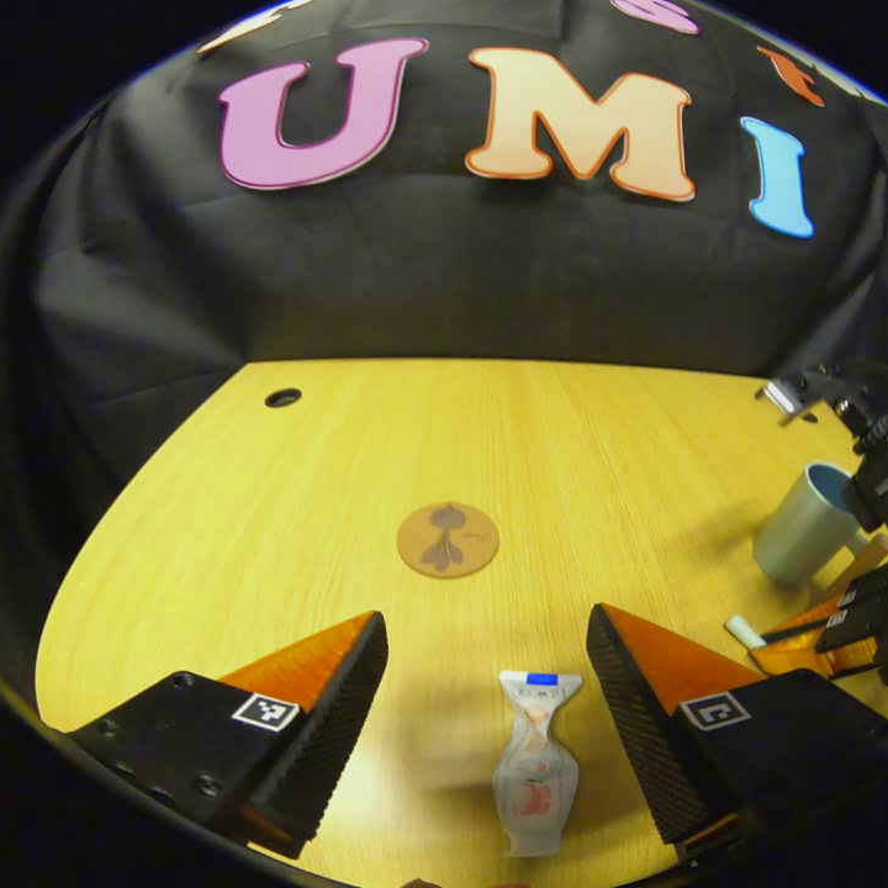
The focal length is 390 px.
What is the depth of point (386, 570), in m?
0.286
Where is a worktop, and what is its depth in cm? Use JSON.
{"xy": [565, 456], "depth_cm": 42.3}
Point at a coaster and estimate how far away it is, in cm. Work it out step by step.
Position in the image: (448, 539)
Edge pixels: (397, 540), (498, 540)
Size in pixels = 498 - 397 = 101 px
True size ≈ 8.3 cm
Distance = focal length * true size / size in pixels = 390 * 8.3 / 101 = 32.0 cm
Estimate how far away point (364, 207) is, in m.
0.427
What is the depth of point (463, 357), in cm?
61.2
